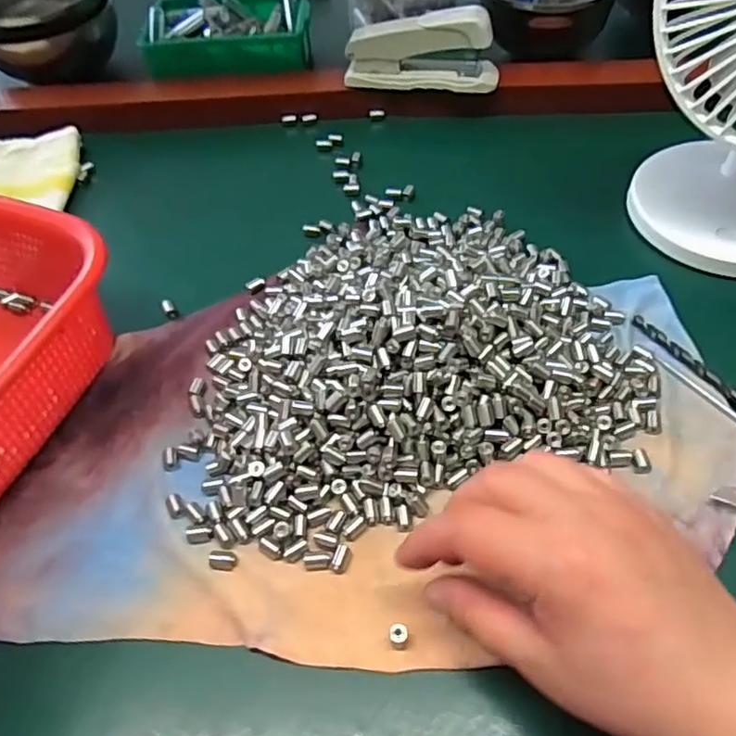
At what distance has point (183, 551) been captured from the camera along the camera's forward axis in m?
0.306

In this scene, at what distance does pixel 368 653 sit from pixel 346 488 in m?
0.079

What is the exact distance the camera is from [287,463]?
0.315m

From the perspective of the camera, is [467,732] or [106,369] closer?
[467,732]

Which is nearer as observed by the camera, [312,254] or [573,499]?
[573,499]

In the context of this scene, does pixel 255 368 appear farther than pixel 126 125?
No

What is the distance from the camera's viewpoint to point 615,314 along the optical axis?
0.381 m

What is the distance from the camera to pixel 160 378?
0.382m

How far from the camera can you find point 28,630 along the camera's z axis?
287 millimetres

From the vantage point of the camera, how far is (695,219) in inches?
16.29

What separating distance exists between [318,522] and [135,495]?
99mm

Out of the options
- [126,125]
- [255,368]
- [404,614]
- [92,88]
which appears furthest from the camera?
[92,88]

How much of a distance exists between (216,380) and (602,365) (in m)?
0.222

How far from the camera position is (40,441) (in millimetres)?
347

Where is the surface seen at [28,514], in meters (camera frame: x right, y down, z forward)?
(-0.175, 0.076, 0.328)

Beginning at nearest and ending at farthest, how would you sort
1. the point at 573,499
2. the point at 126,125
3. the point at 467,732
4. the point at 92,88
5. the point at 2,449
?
1. the point at 573,499
2. the point at 467,732
3. the point at 2,449
4. the point at 126,125
5. the point at 92,88

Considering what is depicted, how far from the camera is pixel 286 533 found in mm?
305

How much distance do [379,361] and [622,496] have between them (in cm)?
14.5

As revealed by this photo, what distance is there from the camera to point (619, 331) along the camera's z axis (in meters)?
0.376

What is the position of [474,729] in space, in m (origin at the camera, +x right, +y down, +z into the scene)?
(0.043, 0.146, 0.249)

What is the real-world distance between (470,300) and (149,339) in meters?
0.202

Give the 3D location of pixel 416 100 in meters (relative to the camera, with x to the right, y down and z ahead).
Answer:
(0.042, -0.228, 0.547)

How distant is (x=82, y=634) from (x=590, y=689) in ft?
0.721
